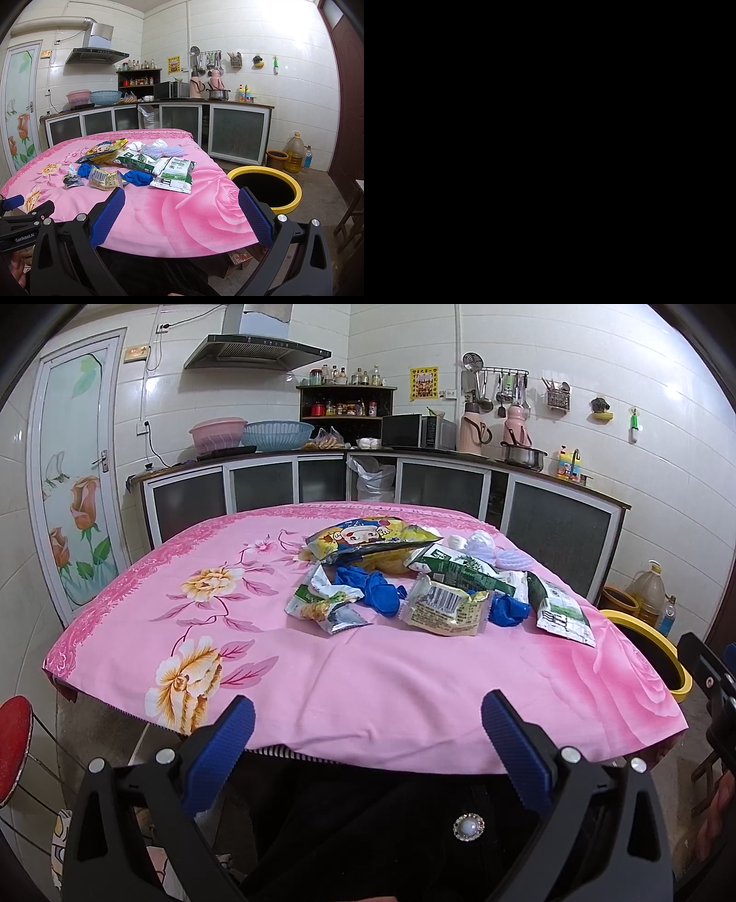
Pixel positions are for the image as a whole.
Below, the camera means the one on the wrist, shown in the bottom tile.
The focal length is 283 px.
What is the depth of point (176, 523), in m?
1.145
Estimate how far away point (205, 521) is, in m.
0.603
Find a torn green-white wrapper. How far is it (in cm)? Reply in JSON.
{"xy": [323, 603], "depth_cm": 24.3}
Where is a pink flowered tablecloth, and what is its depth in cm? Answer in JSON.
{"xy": [258, 654], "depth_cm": 22.2}
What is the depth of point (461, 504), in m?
1.452
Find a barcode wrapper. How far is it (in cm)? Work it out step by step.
Position in the image: (444, 610)
Opposite edges: (437, 635), (452, 586)
Span in the image = √((452 − 437)² + (635 − 586)²) = 51 px
True span ≈ 4.6 cm
Distance = focal length × true span / span in the image = 283 × 4.6 / 51 = 25.5 cm
